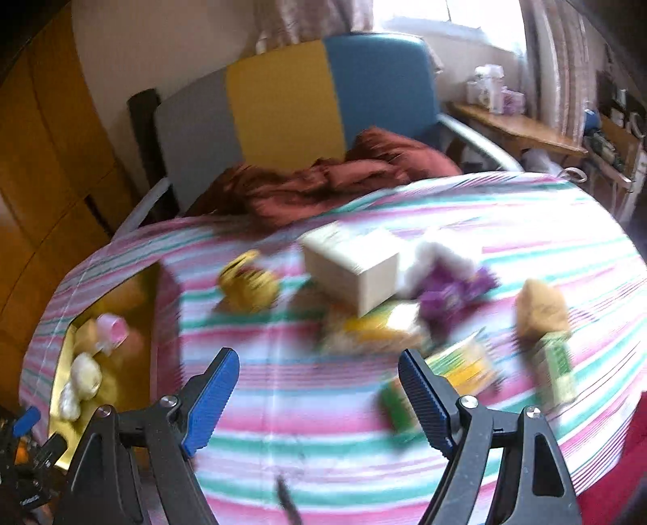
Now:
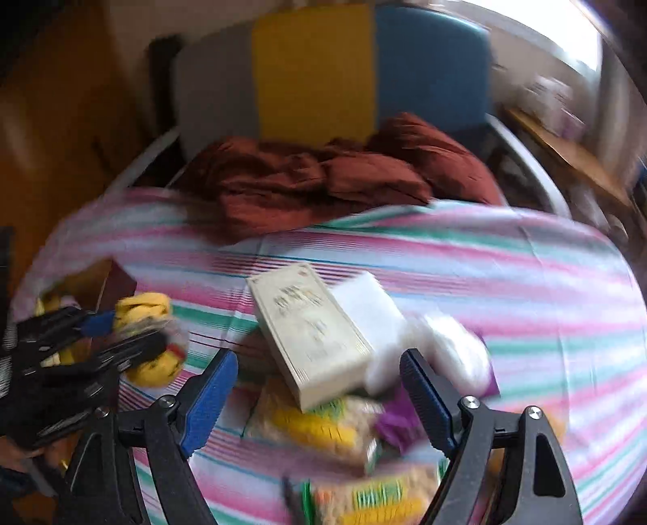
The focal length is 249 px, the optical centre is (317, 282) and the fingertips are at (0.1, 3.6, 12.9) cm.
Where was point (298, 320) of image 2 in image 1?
[346, 246]
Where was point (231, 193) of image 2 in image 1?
[260, 198]
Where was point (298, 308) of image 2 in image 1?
[343, 241]
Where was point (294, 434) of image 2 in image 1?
[362, 332]
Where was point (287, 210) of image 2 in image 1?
[304, 205]
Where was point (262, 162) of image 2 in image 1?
[277, 175]
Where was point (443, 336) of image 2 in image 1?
[444, 246]
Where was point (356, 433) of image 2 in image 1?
[407, 321]
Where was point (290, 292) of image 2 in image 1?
[332, 236]
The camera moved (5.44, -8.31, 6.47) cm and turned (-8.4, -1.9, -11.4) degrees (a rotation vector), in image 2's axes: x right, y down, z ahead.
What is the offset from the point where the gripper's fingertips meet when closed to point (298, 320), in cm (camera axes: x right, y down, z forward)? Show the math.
In image 1: (346, 246)
Lens distortion: small
Without the rotation = (346, 246) rotated by (8.4, 1.9, 11.4) degrees = (366, 215)
Disparity in y = 215 - 320 = -105 px
Pixels from centre = 215 - 282 = -67 px
Depth = (focal length * move down - pixels from centre * move ahead) / disparity = (249 * (-8.31) - (-67) * 6.47) / (-105) = (-2069.19 - (-433.49)) / (-105) = -1635.7 / (-105) = 15.6 cm
Right of the camera = (x - centre x) * depth / focal length = (298 - 317) * 15.6 / 249 = -1.2 cm
Down from the camera = (y - centre y) * depth / focal length = (320 - 282) * 15.6 / 249 = 2.4 cm
From the fingertips = (right, down, depth) - fingertips = (-1.2, 2.4, 15.6) - (0.1, 3.6, 12.9) = (-1.3, -1.2, 2.7) cm
If I closed now, would that point be between the fingertips? no
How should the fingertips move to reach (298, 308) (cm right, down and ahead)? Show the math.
In image 1: (343, 241)
Lens distortion: small
Without the rotation = (343, 241) rotated by (8.4, 1.9, 11.4) degrees = (364, 209)
Disparity in y = 209 - 308 = -99 px
Pixels from centre = 209 - 282 = -73 px
Depth = (focal length * move down - pixels from centre * move ahead) / disparity = (249 * (-8.31) - (-73) * 6.47) / (-99) = (-2069.19 - (-472.31)) / (-99) = -1596.88 / (-99) = 16.1 cm
Right of the camera = (x - centre x) * depth / focal length = (298 - 317) * 16.1 / 249 = -1.2 cm
Down from the camera = (y - centre y) * depth / focal length = (308 - 282) * 16.1 / 249 = 1.7 cm
From the fingertips = (right, down, depth) - fingertips = (-1.2, 1.7, 16.1) - (0.1, 3.6, 12.9) = (-1.3, -1.9, 3.2) cm
If I closed now, would that point be between the fingertips? no
